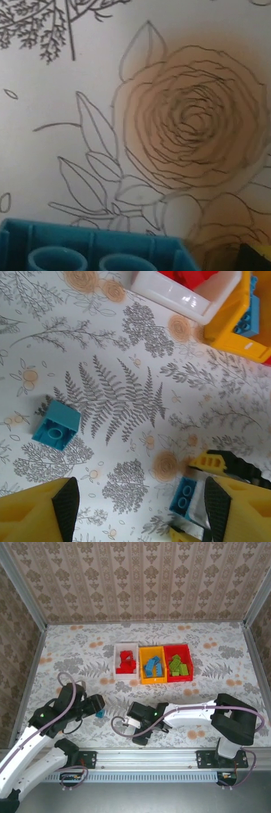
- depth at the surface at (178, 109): 9 centimetres
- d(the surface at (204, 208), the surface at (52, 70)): 5 centimetres
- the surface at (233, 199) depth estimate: 10 centimetres
